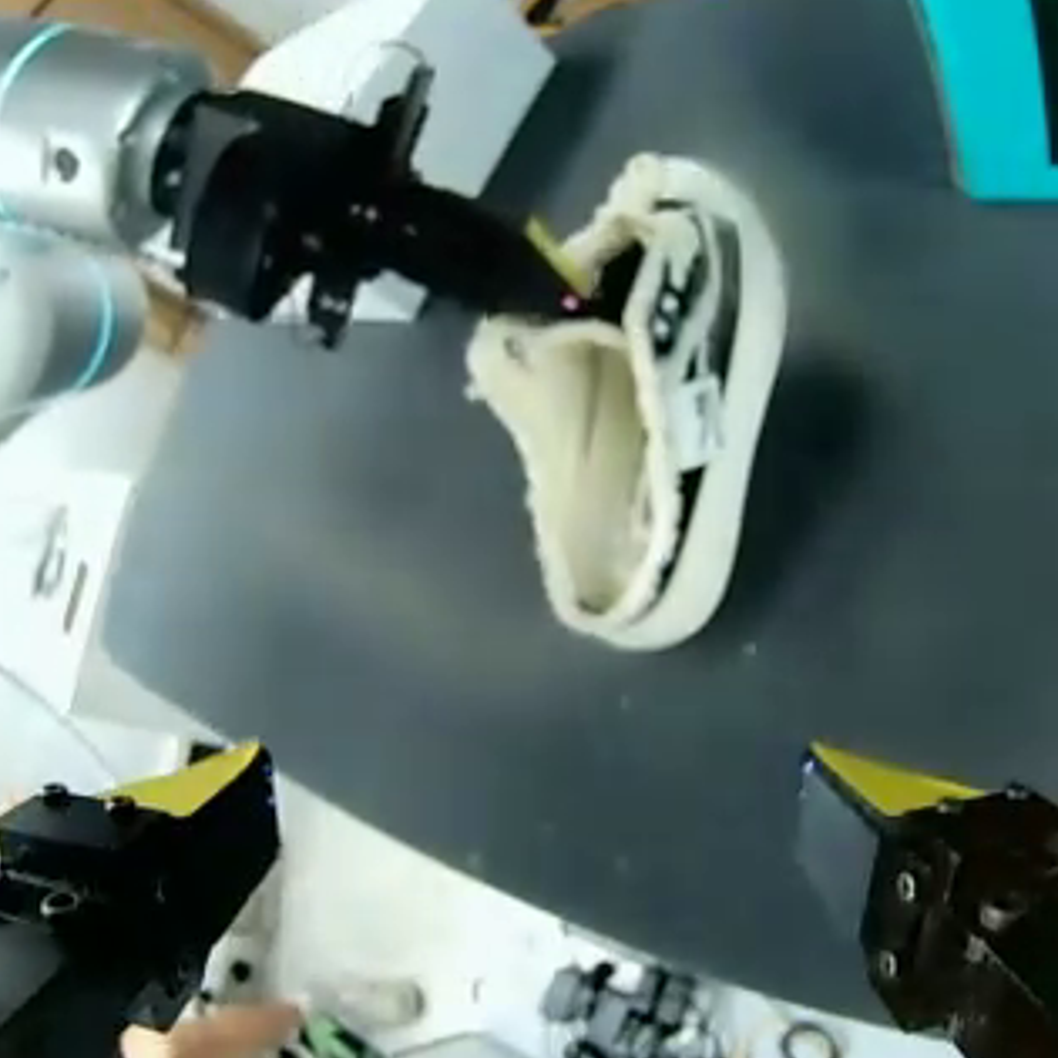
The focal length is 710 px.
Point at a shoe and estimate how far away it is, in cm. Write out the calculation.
Location: (612, 387)
Opposite edges: (467, 360), (761, 428)
Apparent span = sqrt((761 - 467)^2 + (428 - 360)^2) = 302 px
Actual span ≈ 13.7 cm
Depth = focal length * actual span / apparent span = 710 * 13.7 / 302 = 32.2 cm
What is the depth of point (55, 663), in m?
1.11
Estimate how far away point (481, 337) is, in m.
0.31
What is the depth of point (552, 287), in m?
0.28
